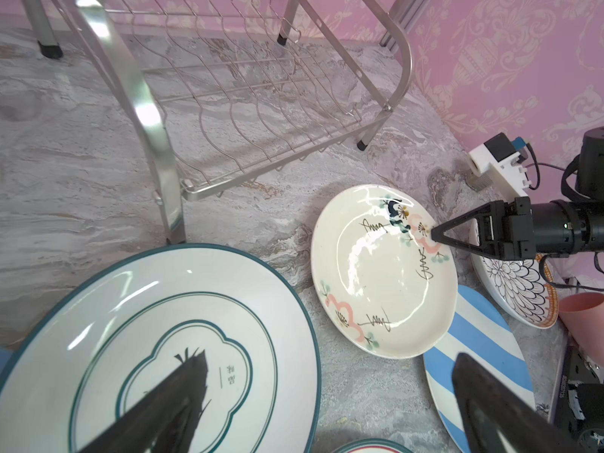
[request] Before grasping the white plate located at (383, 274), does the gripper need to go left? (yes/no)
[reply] no
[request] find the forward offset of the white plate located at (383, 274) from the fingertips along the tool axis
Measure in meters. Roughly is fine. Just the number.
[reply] 0.21
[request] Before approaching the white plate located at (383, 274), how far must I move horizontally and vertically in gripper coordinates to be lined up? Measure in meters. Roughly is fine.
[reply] 0.07 right, 0.12 down
